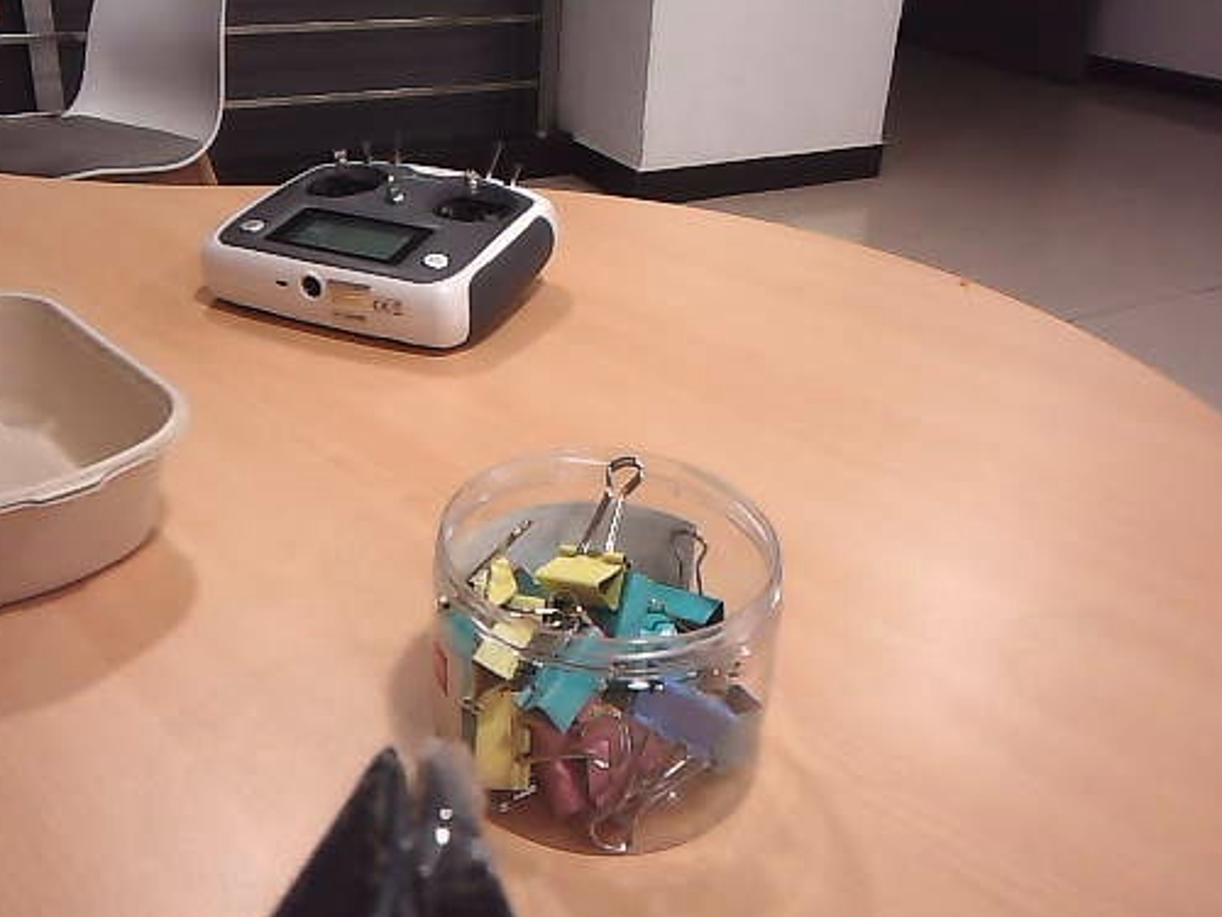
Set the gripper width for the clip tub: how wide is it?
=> roughly 9.1cm
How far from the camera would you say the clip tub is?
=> roughly 27.7cm
